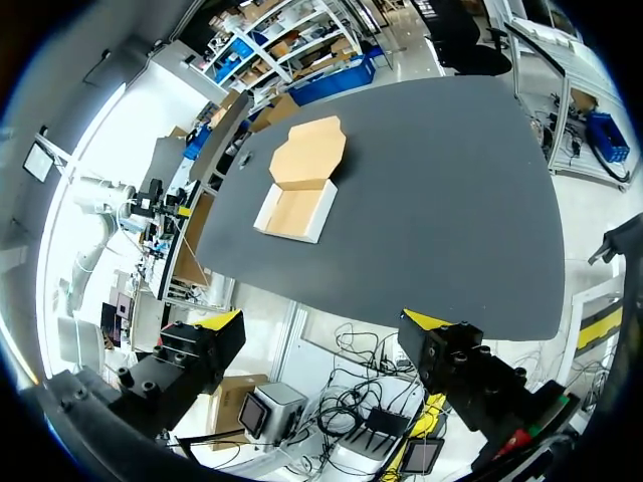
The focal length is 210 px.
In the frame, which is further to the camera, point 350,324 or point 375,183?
point 350,324

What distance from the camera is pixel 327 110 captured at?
2.176 feet

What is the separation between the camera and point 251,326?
60.64 inches

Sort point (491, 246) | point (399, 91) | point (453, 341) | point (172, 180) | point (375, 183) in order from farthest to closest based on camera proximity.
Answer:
point (172, 180) → point (399, 91) → point (375, 183) → point (491, 246) → point (453, 341)

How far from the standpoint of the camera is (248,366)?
141.3cm

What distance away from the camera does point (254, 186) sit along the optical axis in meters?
0.72

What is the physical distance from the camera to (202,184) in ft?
4.70

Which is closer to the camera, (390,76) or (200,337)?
(200,337)

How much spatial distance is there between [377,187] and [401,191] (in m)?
0.06

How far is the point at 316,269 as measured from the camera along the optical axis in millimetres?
436

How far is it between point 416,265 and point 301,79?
9.475ft

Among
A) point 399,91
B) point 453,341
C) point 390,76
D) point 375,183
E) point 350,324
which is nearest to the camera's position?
point 453,341

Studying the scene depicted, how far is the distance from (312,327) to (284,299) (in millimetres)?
330

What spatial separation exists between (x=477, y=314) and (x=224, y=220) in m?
0.84

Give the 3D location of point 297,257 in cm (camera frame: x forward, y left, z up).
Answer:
(47.7, 5.8, -3.7)

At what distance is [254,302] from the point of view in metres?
1.62

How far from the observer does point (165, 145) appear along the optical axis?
2334mm

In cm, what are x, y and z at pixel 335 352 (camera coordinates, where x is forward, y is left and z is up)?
(105.6, -6.4, -61.8)

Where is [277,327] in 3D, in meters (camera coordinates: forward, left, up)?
(1.400, 0.326, -0.617)

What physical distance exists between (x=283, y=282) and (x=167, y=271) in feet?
4.21

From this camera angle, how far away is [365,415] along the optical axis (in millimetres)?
762

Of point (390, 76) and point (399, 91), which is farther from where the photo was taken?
point (390, 76)

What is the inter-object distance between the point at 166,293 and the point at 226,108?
2.10 meters
